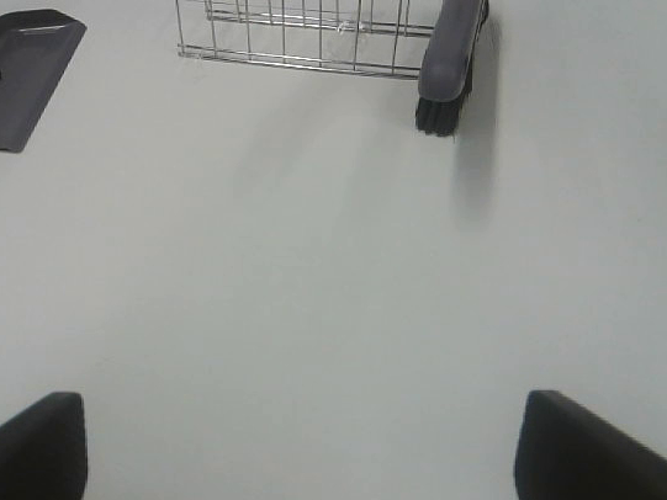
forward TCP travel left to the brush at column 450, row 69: 27.6 cm
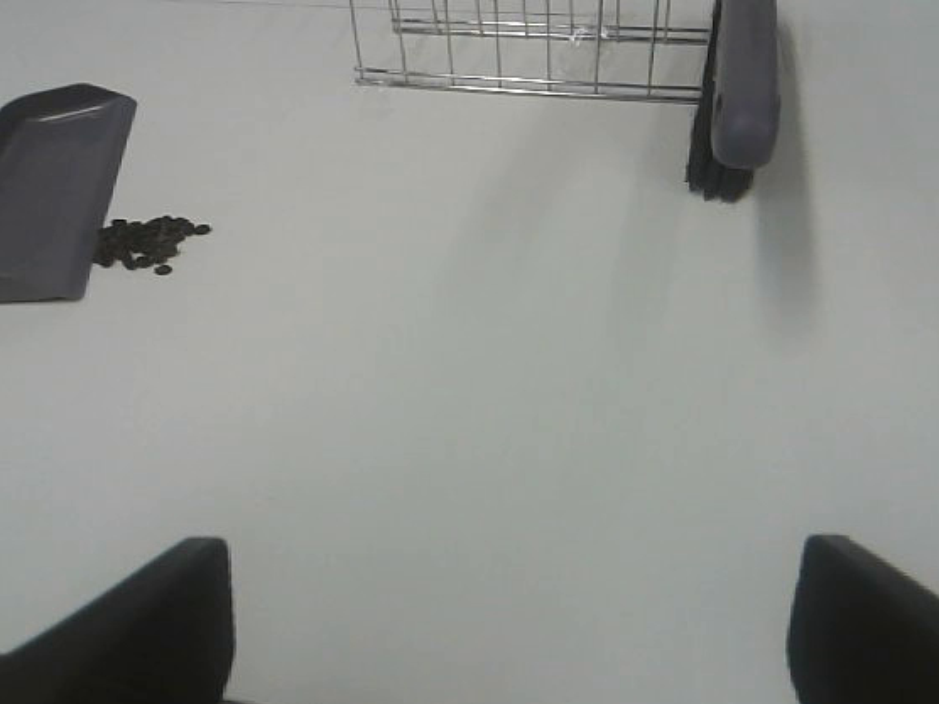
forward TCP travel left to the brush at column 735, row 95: 27.7 cm
